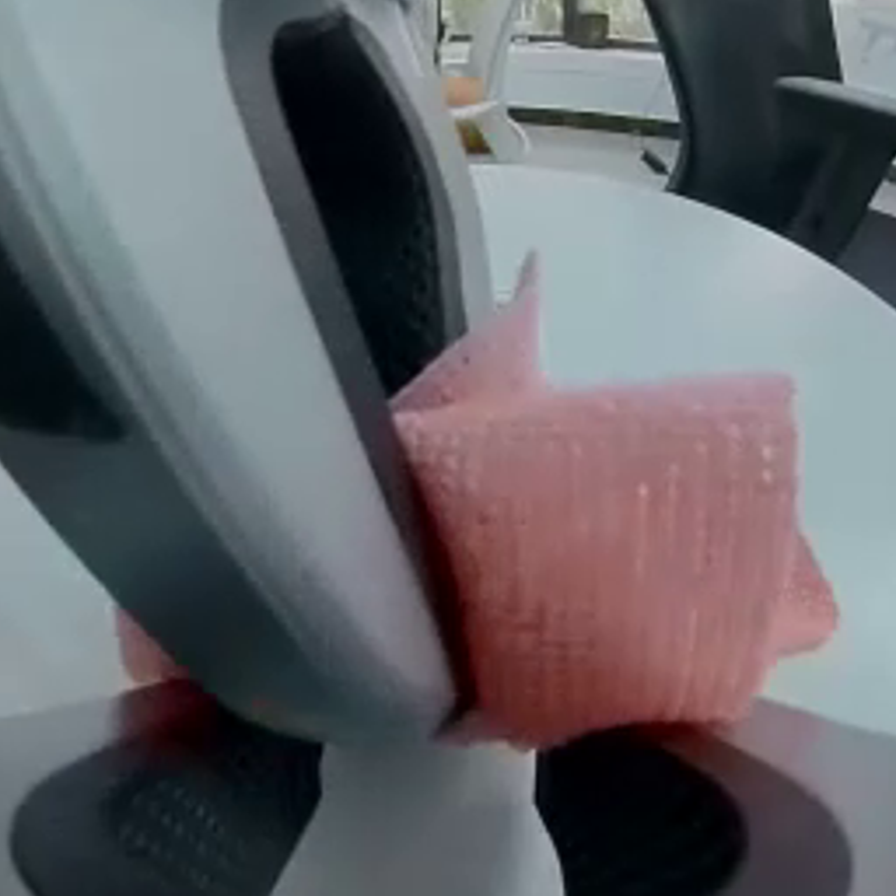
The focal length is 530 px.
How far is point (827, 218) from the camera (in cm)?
43.0
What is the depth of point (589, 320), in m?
0.217
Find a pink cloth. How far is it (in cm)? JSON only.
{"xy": [600, 533], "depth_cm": 5.7}
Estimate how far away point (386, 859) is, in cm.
9.3
